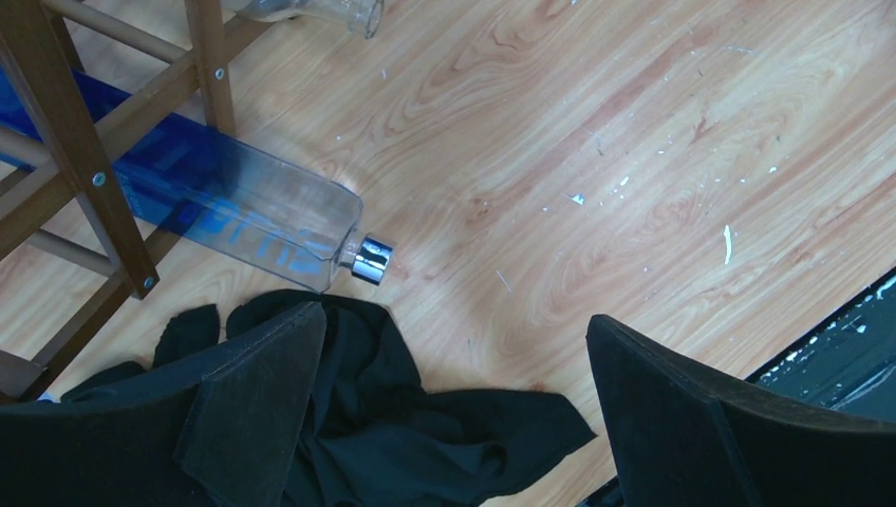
In image terms, the vertical direction the black cloth seen at 403,446 must move to reach the bottle seen at 216,190 is up.
Left/right direction to push the bottle seen at 216,190 to the black cloth seen at 403,446: right.
